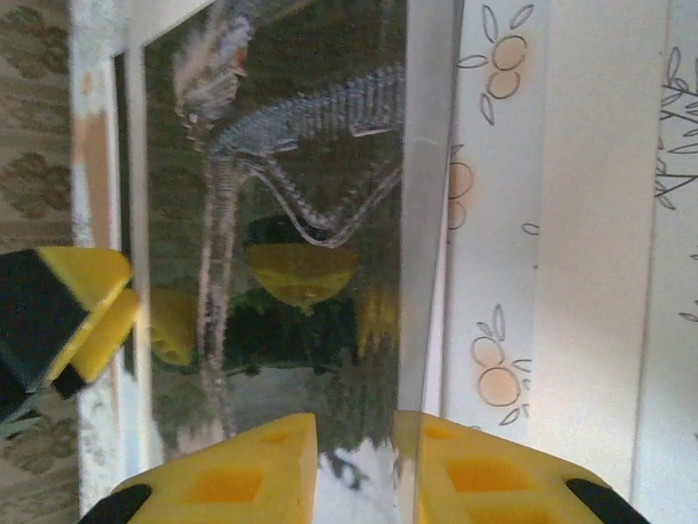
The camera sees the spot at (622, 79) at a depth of 101 millimeters.
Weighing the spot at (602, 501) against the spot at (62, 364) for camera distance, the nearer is the spot at (602, 501).
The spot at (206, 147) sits 232 millimeters from the camera.
